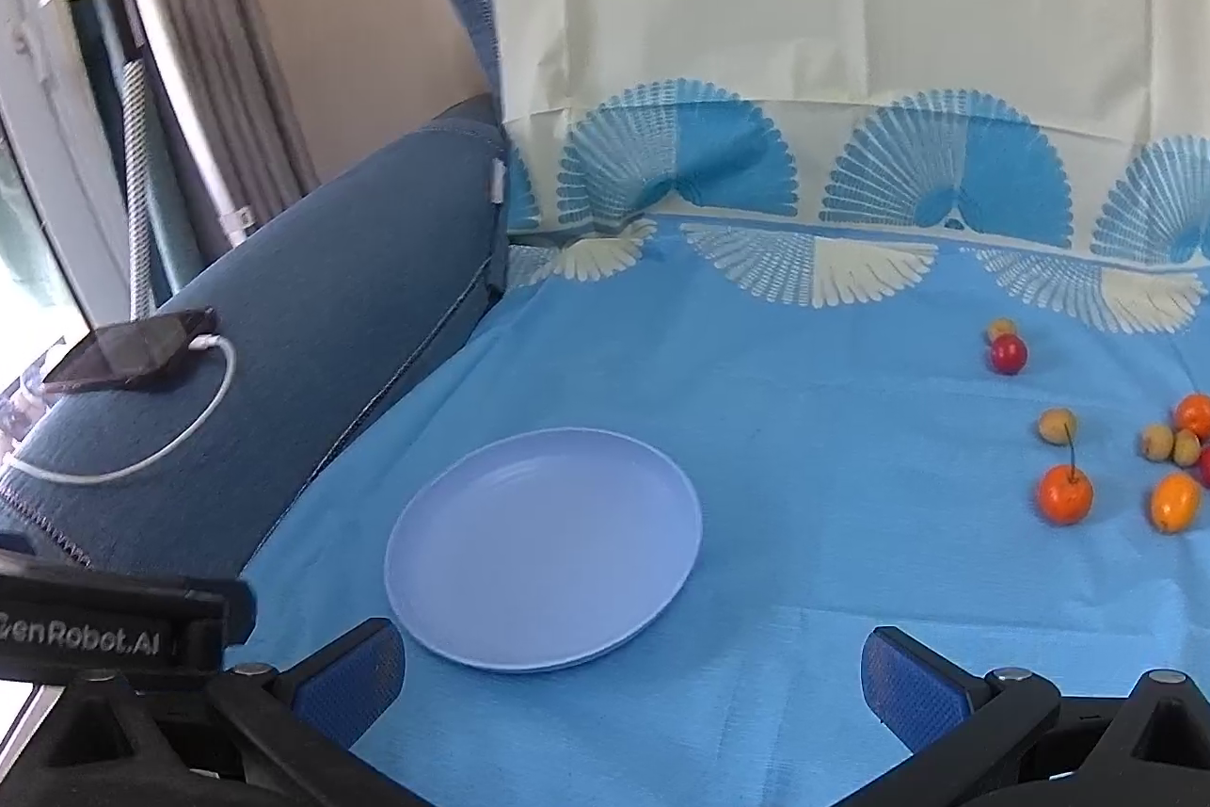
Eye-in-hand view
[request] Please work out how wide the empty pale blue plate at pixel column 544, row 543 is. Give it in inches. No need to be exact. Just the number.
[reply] 8
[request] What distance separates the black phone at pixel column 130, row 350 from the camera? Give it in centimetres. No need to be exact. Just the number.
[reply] 39
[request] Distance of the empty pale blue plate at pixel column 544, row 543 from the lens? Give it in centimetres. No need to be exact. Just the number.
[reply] 43
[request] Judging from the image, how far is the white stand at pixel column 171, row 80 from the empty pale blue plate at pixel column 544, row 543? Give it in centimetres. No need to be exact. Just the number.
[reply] 76
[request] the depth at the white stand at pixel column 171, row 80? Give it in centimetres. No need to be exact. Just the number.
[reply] 63
